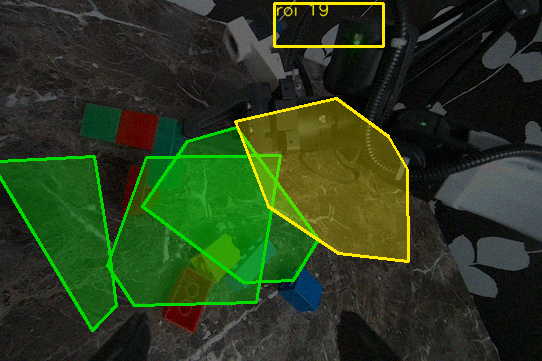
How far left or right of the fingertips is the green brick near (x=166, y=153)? left by 6.6 cm
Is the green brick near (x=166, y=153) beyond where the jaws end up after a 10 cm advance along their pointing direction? yes
